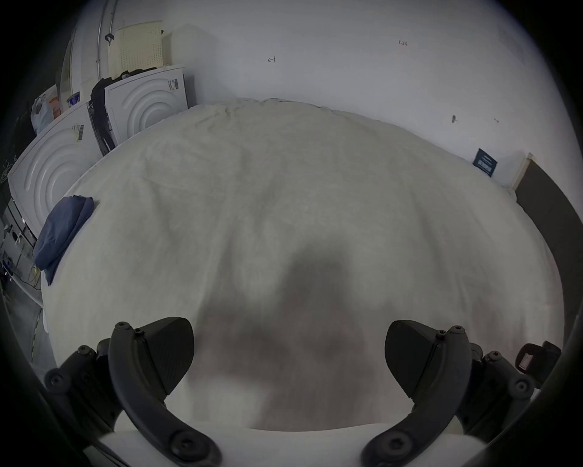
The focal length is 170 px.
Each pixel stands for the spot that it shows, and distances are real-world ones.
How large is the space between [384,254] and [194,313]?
168 millimetres

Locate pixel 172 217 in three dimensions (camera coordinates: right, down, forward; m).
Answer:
(-0.133, -0.018, 0.164)

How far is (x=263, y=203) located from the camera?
0.18m

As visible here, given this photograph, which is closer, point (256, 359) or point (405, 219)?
point (256, 359)

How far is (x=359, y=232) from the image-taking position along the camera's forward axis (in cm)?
16.2

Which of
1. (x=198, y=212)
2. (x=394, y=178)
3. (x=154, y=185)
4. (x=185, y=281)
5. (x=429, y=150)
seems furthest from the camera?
(x=429, y=150)

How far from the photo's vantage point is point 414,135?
539mm

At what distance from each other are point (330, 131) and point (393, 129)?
37.1 centimetres

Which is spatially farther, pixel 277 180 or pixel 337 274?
pixel 277 180

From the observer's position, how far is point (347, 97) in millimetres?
649

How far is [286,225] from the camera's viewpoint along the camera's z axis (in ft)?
0.53

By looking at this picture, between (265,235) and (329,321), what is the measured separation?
89 millimetres

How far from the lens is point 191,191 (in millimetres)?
193

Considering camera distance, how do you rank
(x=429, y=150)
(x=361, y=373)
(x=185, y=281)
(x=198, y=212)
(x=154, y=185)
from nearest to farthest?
(x=361, y=373), (x=185, y=281), (x=198, y=212), (x=154, y=185), (x=429, y=150)

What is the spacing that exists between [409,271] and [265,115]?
1.833 feet

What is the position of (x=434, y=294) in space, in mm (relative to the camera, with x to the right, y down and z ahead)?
(133, 56, 119)

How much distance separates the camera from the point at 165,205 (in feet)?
0.58

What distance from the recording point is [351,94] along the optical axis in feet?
2.06

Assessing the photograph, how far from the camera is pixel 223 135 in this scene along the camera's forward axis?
323 millimetres

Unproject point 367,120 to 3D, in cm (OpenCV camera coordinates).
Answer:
(31.0, -46.6, 56.4)

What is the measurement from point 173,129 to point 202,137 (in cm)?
22.6

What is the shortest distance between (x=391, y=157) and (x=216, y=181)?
1.097 feet
